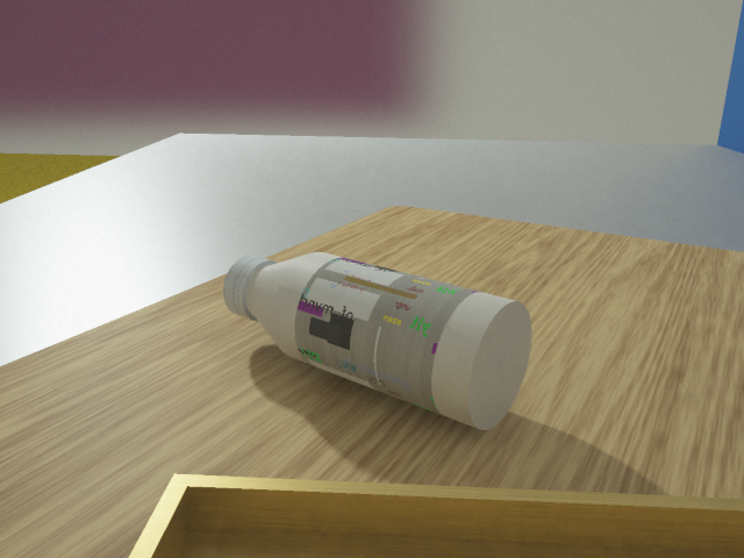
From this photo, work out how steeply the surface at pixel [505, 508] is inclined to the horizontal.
90 deg.
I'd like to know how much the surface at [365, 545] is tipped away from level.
0 deg.
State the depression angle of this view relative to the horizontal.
19 deg.
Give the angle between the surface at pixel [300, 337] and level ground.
83 deg.
